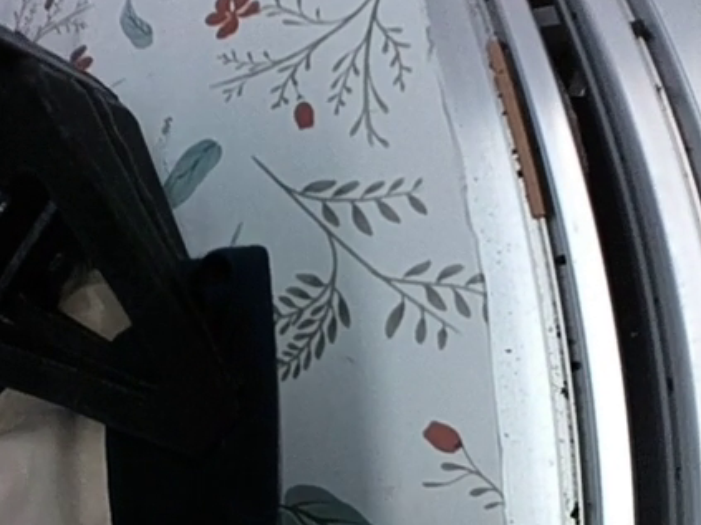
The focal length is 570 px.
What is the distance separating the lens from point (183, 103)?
0.157 m

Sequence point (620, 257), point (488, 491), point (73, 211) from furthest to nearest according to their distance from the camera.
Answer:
point (620, 257) > point (488, 491) > point (73, 211)

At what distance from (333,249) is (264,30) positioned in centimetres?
7.2

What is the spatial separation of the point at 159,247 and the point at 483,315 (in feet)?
0.228

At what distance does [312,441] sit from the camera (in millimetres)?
124

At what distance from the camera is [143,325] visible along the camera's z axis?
97 mm

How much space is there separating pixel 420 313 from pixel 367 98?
57 millimetres

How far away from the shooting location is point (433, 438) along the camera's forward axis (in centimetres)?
11.8

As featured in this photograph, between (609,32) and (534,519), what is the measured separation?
0.120 meters

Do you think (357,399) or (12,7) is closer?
(357,399)

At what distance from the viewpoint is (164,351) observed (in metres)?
0.098

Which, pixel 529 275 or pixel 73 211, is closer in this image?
pixel 73 211

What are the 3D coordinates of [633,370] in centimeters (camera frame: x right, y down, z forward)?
(7.1, 2.5, 12.8)

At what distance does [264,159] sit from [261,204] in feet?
0.041

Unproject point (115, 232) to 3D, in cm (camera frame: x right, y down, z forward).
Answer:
(-4.1, -0.6, 9.3)

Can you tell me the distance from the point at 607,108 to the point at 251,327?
106 millimetres

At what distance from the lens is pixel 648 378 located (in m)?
0.127

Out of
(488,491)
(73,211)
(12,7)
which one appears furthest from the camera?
(12,7)

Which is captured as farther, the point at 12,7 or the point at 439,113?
the point at 12,7

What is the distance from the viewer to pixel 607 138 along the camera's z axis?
0.135m

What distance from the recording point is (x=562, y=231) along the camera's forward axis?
0.131m

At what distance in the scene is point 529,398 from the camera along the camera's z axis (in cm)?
12.0

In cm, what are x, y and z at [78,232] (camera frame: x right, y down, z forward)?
(-4.8, -0.6, 9.2)
